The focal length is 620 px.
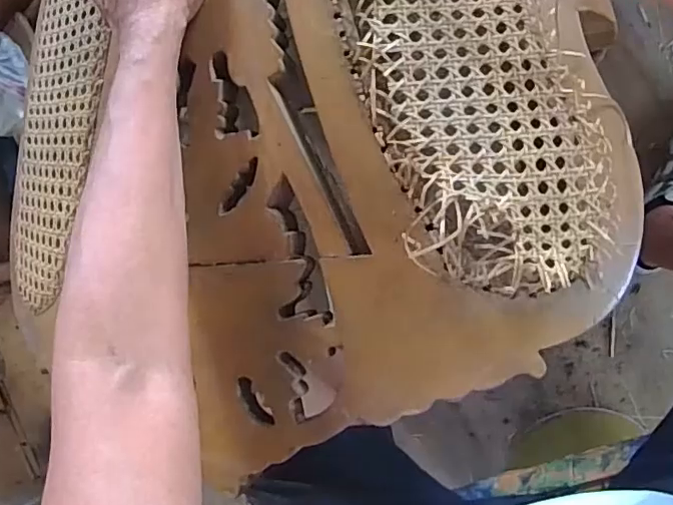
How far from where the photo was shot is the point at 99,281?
0.993 feet

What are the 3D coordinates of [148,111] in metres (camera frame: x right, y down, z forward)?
(-0.116, -0.084, 0.361)

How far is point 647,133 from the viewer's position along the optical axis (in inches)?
34.11

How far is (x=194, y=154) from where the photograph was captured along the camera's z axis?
0.435 metres

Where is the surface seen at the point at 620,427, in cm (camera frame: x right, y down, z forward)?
(39.7, 26.5, 79.2)

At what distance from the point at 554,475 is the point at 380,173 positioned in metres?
0.390

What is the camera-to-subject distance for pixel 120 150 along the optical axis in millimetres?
342

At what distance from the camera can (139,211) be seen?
12.90 inches

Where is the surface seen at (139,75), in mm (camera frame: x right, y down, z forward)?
(-126, -109, 366)

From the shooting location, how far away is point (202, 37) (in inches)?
16.96

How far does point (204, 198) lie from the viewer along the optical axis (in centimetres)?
43.2

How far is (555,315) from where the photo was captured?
0.397 metres

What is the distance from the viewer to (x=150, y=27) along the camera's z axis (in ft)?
1.251
